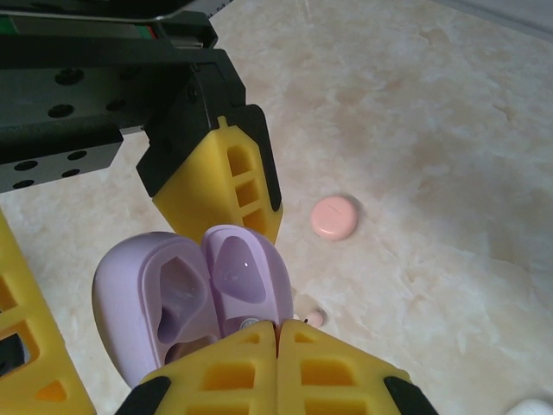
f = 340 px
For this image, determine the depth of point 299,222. Roughly 38.2 cm.
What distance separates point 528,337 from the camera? Roughly 27.7 cm.
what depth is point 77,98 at Roughly 9.4 cm.
